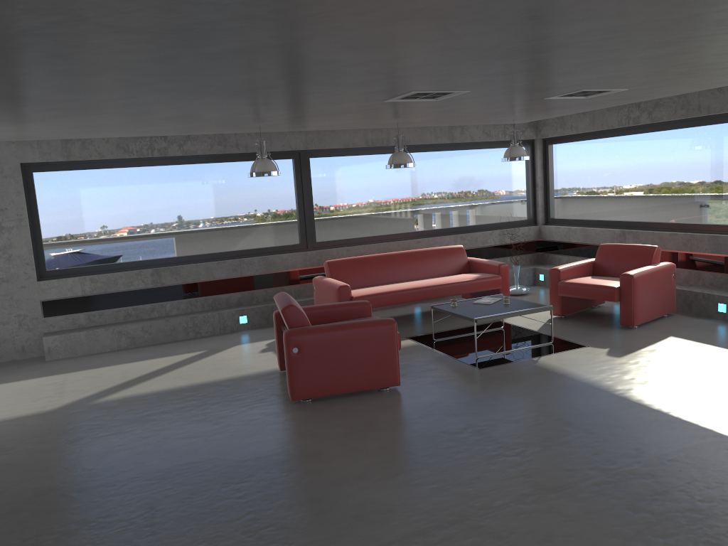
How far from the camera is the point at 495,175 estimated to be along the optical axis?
10.8 metres

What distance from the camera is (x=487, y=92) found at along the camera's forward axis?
18.3 ft

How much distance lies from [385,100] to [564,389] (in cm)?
302

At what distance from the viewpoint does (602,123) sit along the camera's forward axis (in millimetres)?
9430

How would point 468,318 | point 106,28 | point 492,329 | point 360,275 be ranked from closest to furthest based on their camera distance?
point 106,28
point 468,318
point 492,329
point 360,275

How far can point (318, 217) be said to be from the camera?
31.4ft

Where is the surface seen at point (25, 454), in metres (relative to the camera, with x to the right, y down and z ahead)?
(-2.66, 1.43, 4.95)

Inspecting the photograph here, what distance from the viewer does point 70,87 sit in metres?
3.96

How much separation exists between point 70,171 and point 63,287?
1.50 meters

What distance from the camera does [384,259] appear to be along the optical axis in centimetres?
905

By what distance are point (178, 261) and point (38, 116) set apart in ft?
12.5

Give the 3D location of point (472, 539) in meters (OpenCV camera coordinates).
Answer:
(0.58, 1.43, 3.37)

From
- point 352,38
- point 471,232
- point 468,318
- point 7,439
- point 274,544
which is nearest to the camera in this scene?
point 352,38

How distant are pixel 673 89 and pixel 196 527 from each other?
600 centimetres

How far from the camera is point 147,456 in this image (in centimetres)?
476

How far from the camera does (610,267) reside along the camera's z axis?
830 cm

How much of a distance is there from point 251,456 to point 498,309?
348 centimetres

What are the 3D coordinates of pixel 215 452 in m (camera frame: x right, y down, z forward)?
(-1.11, 1.35, 4.73)

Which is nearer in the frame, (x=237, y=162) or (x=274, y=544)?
(x=274, y=544)

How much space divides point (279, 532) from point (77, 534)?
1211 mm

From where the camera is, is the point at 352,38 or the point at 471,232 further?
the point at 471,232

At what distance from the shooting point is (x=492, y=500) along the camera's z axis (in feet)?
12.4

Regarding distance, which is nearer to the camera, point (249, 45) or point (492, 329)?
point (249, 45)
